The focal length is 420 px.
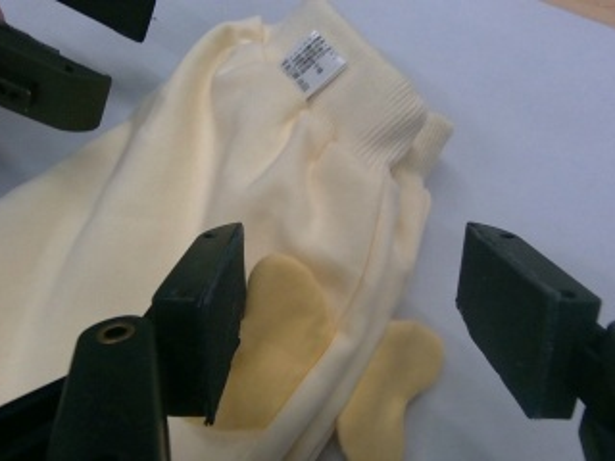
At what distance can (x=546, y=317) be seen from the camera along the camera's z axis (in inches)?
2.64

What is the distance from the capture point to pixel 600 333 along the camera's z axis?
0.216ft

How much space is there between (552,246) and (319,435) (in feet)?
0.345

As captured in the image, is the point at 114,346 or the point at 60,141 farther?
the point at 60,141

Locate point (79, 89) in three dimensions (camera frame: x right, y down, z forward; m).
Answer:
(-0.080, -0.050, 0.147)

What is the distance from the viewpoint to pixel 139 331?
0.065 m

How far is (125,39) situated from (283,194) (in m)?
0.193

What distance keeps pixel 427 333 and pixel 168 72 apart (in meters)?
0.192

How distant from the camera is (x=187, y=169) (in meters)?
0.161

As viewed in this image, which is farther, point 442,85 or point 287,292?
point 442,85

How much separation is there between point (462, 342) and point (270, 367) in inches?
2.66

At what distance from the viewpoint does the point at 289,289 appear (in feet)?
0.323

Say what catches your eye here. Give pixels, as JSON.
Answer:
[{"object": "small white label", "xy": [314, 64]}]

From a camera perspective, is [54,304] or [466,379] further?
[54,304]

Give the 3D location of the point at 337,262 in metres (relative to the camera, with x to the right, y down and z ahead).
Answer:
(0.009, 0.009, 0.121)

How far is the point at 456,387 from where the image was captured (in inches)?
5.22

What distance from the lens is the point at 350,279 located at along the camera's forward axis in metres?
0.121

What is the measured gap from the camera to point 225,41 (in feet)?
0.539
